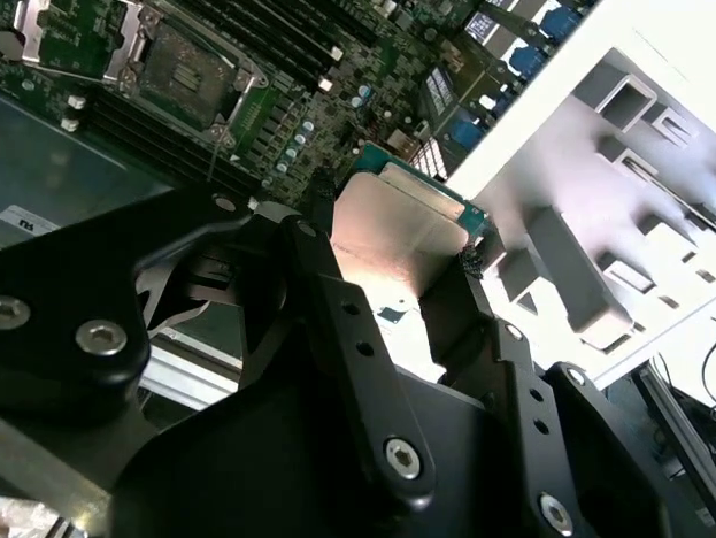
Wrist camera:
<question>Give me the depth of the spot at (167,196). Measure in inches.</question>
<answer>3.8 inches</answer>
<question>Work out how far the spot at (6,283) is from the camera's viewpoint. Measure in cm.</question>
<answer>6.3 centimeters</answer>
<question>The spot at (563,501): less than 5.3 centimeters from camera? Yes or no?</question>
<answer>no</answer>
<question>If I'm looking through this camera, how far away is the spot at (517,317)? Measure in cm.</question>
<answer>47.9 centimeters</answer>
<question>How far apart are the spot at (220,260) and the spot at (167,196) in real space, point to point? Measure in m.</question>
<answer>0.018 meters</answer>
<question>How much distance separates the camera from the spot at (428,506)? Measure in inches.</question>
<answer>2.5 inches</answer>
